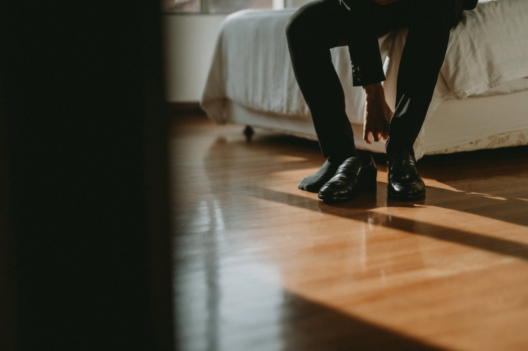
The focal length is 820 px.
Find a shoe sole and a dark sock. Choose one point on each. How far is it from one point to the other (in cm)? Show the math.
Shoe sole: pixel (406, 197), depth: about 229.8 cm
Dark sock: pixel (324, 172), depth: about 244.0 cm
Difference across the image: about 22.9 cm
Depth difference = 244.0 - 229.8 = 14.2 cm
Distance = sqrt(difference across the image^2 + depth difference^2) = sqrt(22.9^2 + 14.2^2) = 26.9 cm
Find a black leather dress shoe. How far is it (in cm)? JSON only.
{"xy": [350, 180], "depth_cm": 232.9}
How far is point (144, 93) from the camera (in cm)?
132.3
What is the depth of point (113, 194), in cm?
135.1
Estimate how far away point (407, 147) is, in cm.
235.5
